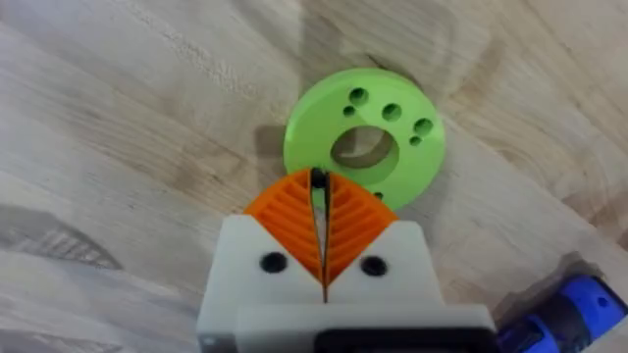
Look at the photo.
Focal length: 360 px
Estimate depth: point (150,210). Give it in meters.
It's about 0.237 m away.
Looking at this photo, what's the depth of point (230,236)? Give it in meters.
0.151 m or so.
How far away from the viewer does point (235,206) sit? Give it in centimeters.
Around 23.7 cm.
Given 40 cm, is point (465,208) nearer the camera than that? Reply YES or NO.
YES.
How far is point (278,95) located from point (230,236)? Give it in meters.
Close to 0.085 m.
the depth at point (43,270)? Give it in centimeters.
The depth is 26.3 cm.
